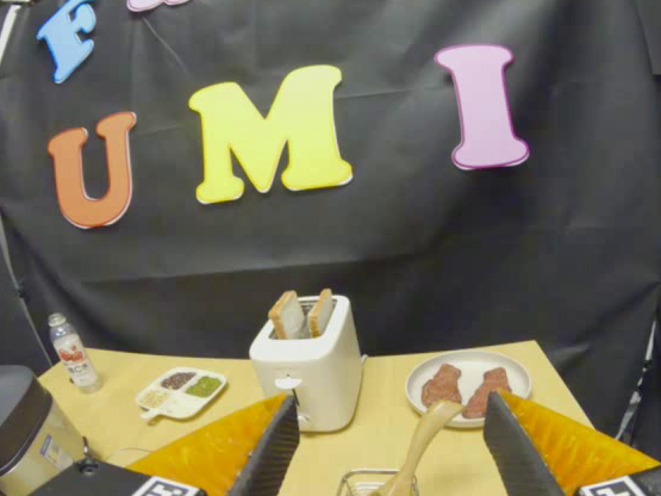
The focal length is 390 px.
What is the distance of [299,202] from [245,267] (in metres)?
0.206

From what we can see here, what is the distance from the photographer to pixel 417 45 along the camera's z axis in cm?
72.8

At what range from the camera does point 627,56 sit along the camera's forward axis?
0.601 metres

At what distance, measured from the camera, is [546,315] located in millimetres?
785

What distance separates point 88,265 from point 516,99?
1137mm

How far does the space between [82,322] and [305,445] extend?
2.639ft

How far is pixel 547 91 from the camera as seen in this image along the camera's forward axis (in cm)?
68.7

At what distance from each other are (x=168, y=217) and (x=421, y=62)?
2.285 ft

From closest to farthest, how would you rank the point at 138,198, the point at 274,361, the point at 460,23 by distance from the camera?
the point at 274,361 → the point at 460,23 → the point at 138,198

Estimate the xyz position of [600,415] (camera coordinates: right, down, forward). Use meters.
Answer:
(0.759, 0.559, 0.800)

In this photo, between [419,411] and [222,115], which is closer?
[419,411]

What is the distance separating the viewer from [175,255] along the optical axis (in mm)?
863

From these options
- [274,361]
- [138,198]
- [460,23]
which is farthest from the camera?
[138,198]

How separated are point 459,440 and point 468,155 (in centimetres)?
61.5

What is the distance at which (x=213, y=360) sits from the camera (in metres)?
0.793

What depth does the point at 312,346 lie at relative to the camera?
500mm

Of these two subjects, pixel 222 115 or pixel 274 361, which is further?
pixel 222 115

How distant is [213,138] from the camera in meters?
0.822

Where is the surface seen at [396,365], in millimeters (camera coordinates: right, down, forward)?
(117, 248, 675)

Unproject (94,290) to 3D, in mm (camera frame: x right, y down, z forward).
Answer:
(-647, 124, 890)

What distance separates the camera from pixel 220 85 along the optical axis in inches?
31.45

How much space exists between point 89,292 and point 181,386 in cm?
46.1
